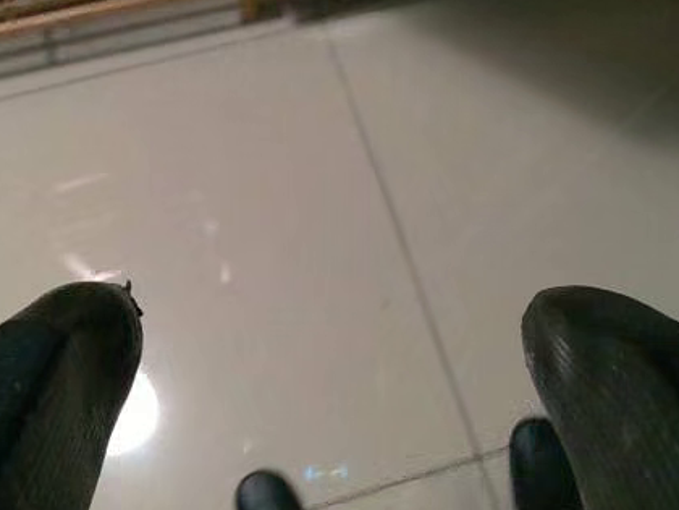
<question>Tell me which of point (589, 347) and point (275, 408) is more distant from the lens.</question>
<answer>point (275, 408)</answer>
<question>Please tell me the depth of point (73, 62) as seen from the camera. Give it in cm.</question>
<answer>around 80.5 cm</answer>
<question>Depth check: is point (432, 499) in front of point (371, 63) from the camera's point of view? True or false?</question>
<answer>true</answer>
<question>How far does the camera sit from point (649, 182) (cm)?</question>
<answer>around 88.8 cm</answer>
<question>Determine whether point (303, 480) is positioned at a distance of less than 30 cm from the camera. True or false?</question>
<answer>false</answer>
